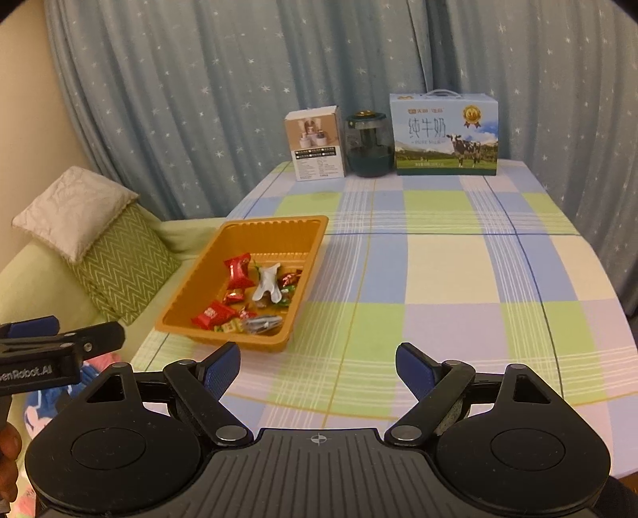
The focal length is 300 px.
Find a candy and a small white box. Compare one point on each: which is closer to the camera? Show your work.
Candy: pixel (238, 265), depth ≈ 50.3 cm
Small white box: pixel (311, 130), depth ≈ 69.9 cm
Depths: 50.3 < 69.9
Closer to the camera: candy
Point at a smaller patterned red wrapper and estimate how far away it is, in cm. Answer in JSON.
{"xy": [218, 313], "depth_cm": 44.3}
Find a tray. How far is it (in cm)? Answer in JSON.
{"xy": [291, 242], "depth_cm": 54.6}
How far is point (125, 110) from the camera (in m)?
0.99
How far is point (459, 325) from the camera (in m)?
0.37
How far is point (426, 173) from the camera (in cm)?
70.5
